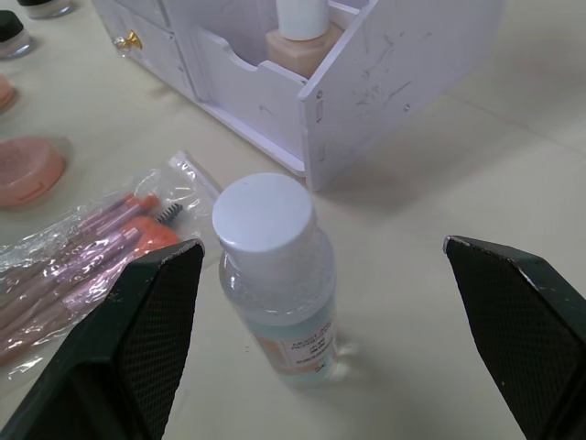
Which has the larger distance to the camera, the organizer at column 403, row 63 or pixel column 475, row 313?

The organizer at column 403, row 63

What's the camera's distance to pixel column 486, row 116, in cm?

22.7 cm

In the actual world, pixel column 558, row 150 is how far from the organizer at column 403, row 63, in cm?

10.3 cm

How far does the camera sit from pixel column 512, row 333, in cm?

7.3 cm

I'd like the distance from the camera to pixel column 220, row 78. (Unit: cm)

22.1 cm

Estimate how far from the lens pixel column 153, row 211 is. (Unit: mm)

210 mm

